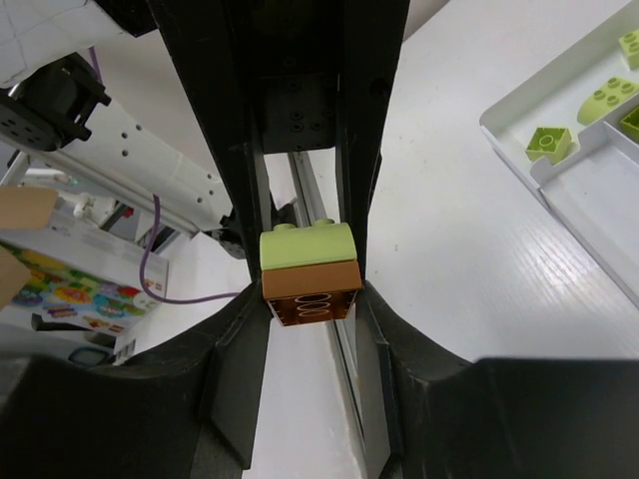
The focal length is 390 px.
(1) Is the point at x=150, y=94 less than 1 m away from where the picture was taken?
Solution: Yes
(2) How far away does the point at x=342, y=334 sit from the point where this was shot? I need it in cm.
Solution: 49.7 cm
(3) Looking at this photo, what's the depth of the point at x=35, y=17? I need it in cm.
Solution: 25.5 cm
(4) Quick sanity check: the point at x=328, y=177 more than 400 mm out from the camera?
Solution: Yes
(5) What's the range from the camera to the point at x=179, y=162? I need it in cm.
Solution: 46.3 cm
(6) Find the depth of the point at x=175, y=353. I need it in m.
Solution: 0.077 m
